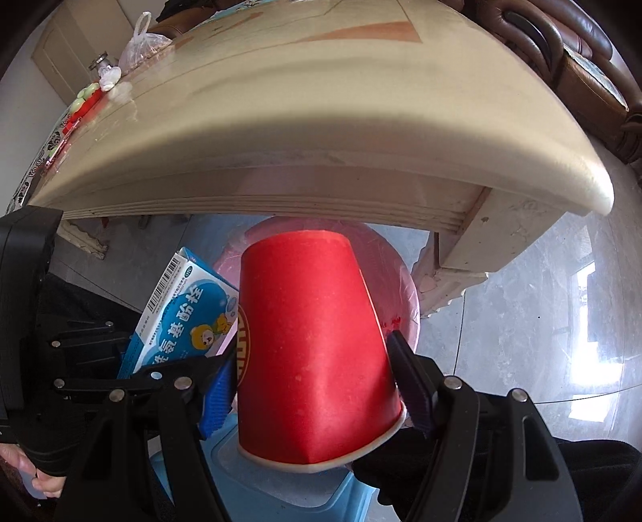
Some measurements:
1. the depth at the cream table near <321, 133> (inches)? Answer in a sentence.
I'd say 3.7in.
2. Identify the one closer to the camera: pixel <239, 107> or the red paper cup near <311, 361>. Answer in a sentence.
The closer one is the red paper cup near <311, 361>.
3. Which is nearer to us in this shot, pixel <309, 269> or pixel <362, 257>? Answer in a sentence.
Pixel <309, 269> is nearer the lens.
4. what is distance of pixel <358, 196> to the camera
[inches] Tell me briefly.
Depth: 6.3in.
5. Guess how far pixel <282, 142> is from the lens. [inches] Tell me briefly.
4.0in or so.
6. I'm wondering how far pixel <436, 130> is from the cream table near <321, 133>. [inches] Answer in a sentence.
My estimate is 1.9in.
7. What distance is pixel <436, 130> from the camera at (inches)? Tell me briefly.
Around 3.2in.
